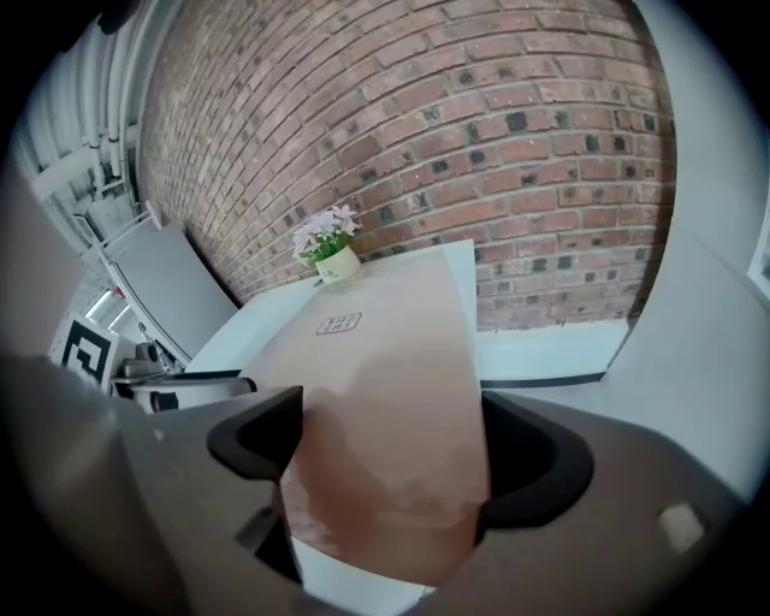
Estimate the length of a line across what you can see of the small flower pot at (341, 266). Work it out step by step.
Physical span ≈ 11.8 cm
Opposite edges: (320, 275), (357, 257)
Span in pixels = √((357 − 320)² + (275 − 257)²) = 41 px
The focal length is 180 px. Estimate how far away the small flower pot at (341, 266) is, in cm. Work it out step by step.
Depth = focal length × physical span ÷ span in pixels = 180 × 11.8 ÷ 41 = 51.8 cm
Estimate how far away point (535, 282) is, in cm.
43.1
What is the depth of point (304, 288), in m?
0.62
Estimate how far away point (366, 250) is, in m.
0.55
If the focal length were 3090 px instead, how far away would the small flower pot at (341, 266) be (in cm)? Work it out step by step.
Depth = focal length × physical span ÷ span in pixels = 3090 × 11.8 ÷ 41 = 889.3 cm
